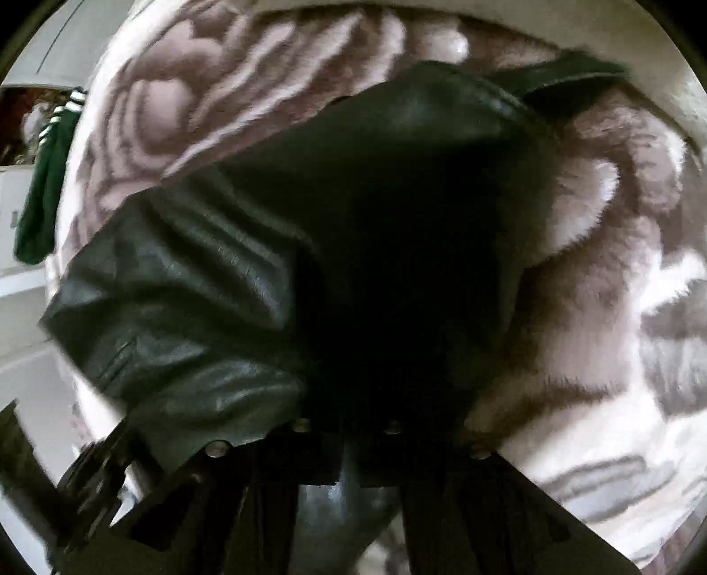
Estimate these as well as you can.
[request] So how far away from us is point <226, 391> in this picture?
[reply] 0.138 m
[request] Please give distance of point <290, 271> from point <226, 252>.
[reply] 0.041 m
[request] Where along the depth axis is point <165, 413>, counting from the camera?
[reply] 0.143 m
